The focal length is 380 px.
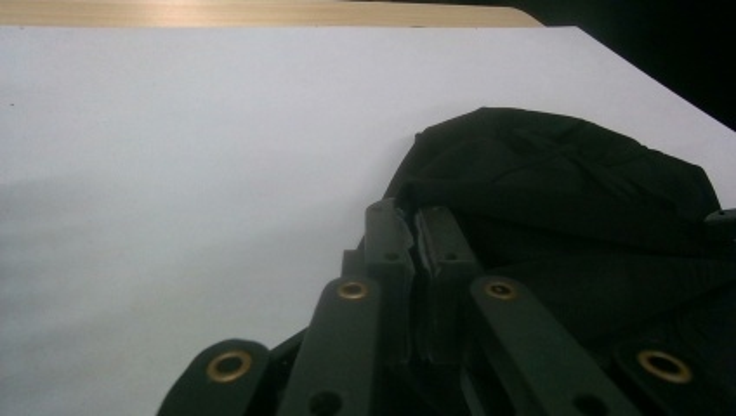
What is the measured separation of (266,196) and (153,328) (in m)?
0.08

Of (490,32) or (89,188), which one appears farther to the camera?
(490,32)

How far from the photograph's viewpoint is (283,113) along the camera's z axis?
24.3 centimetres

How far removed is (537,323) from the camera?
0.06 m

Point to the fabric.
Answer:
[556,174]

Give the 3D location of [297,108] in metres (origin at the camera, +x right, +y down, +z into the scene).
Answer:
(-0.047, -0.066, 0.249)

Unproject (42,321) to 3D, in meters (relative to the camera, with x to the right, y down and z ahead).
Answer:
(-0.117, 0.041, 0.134)

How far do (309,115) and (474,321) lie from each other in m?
0.20

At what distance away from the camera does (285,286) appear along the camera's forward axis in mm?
166

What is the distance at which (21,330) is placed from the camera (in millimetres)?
131

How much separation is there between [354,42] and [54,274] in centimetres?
27.4

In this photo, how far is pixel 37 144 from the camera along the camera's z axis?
181mm

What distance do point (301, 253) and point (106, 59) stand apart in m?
0.18

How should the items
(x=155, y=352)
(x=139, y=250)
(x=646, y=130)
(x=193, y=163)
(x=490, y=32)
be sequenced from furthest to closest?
(x=490, y=32)
(x=646, y=130)
(x=193, y=163)
(x=139, y=250)
(x=155, y=352)

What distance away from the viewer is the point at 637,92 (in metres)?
0.42

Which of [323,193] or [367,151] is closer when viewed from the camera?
[323,193]

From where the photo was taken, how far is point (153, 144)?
19.9 cm

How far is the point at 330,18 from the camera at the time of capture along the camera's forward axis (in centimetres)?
39.4
